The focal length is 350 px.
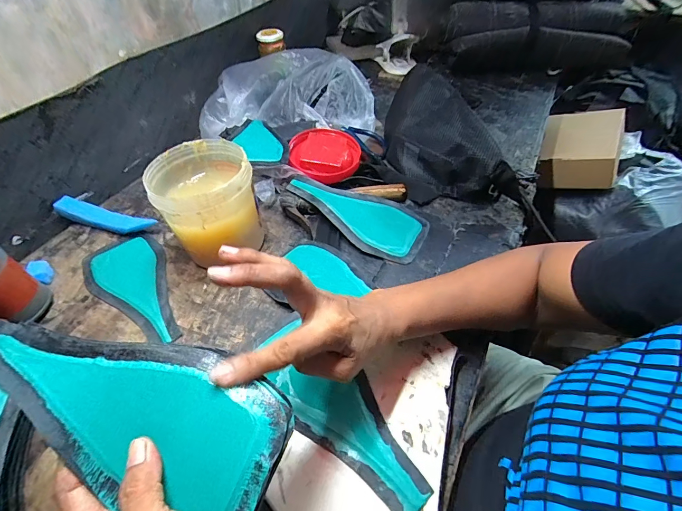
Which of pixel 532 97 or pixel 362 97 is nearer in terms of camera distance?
pixel 362 97

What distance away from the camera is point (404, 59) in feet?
2.959

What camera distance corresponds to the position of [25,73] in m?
0.474

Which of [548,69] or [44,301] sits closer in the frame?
[44,301]

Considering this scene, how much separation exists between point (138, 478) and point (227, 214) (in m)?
0.272

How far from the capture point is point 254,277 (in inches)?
8.75

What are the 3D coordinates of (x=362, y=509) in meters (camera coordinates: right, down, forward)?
(0.017, 0.200, 0.272)

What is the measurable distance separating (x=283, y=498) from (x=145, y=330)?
25.3 cm

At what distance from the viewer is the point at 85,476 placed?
8.06 inches

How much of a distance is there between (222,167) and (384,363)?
0.335 metres

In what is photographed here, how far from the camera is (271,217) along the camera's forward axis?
0.540m

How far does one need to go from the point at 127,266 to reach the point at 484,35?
2.703 ft

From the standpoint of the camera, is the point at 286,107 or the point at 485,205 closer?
the point at 485,205

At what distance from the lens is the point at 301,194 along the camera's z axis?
51.8cm

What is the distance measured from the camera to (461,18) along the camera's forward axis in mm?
792

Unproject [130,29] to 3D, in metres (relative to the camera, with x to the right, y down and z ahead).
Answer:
(-0.346, -0.372, 0.568)

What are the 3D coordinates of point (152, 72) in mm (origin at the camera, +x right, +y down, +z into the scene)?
(-336, -327, 616)

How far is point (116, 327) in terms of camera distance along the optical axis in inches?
16.54

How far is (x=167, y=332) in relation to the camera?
410 mm

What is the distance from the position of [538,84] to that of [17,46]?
0.957 metres

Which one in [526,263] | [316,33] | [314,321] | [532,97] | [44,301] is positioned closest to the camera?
[314,321]

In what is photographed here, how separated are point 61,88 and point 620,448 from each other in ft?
2.436

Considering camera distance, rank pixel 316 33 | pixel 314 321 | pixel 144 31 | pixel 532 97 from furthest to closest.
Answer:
pixel 316 33 > pixel 532 97 > pixel 144 31 > pixel 314 321
